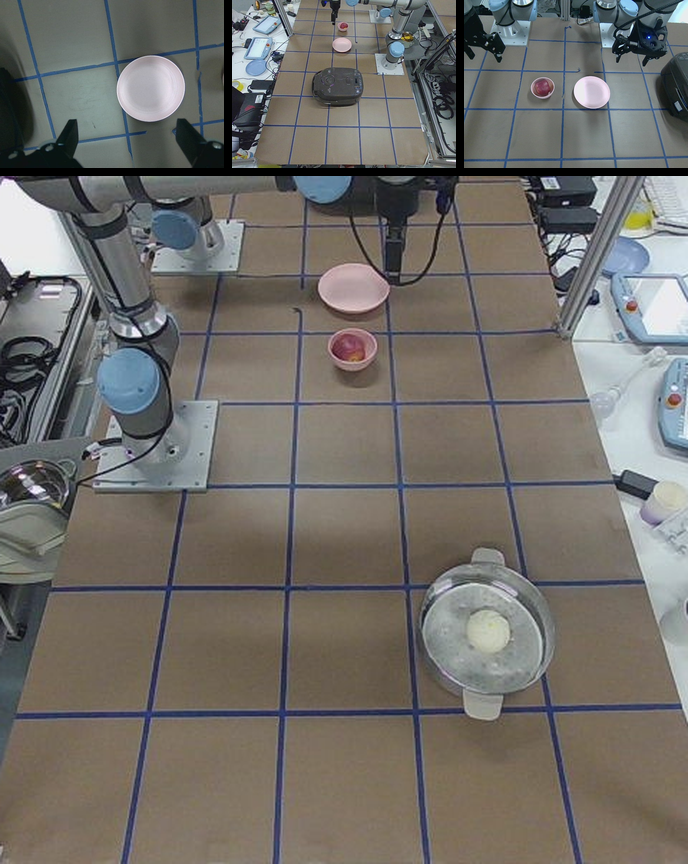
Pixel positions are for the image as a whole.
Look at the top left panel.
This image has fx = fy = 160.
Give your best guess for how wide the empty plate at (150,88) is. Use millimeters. Roughly 198 millimeters.
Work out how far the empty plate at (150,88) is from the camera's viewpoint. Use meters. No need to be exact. About 0.50 meters from the camera.
